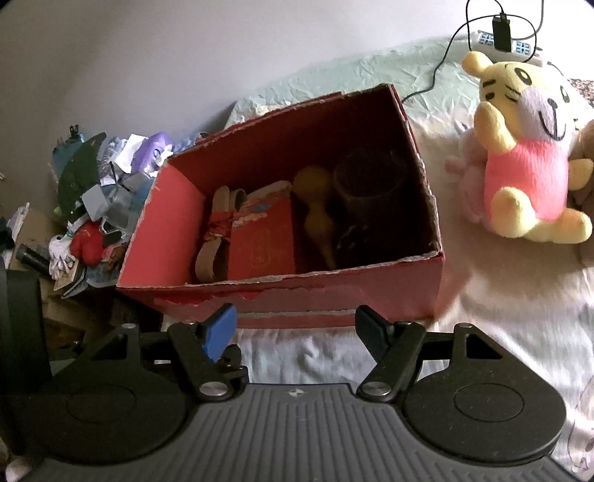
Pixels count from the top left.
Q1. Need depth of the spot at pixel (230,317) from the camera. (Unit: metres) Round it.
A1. 0.12 metres.

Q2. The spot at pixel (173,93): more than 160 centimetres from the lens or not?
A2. No.

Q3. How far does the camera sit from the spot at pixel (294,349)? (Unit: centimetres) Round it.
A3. 27 centimetres.

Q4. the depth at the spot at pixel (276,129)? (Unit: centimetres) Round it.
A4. 29 centimetres.

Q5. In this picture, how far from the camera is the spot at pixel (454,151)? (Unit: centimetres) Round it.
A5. 32 centimetres.

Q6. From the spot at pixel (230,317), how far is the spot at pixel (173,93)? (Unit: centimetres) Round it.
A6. 76 centimetres.

